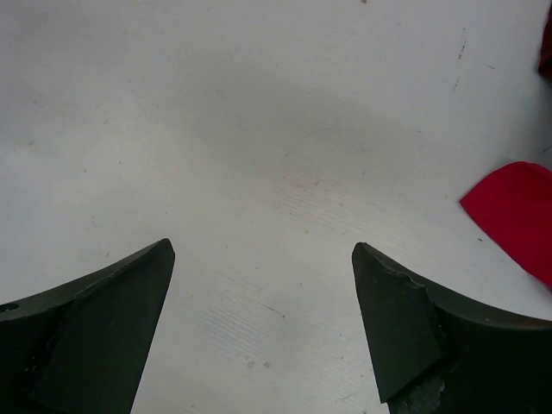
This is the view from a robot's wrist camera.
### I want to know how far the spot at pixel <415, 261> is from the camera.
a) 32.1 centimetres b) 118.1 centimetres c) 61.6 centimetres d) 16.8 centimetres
a

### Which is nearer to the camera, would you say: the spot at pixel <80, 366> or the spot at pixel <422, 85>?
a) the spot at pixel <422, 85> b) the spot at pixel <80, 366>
b

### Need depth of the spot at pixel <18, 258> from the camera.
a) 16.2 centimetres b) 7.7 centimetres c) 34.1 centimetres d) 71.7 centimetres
c

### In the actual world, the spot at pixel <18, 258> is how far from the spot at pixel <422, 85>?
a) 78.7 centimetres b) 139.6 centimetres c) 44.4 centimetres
c

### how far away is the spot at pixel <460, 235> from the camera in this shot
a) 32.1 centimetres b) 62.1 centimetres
a

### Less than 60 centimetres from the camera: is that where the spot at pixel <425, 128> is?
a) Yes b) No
a

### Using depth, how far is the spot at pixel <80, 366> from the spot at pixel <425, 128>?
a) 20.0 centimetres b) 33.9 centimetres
b

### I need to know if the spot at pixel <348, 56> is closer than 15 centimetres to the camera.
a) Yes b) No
b

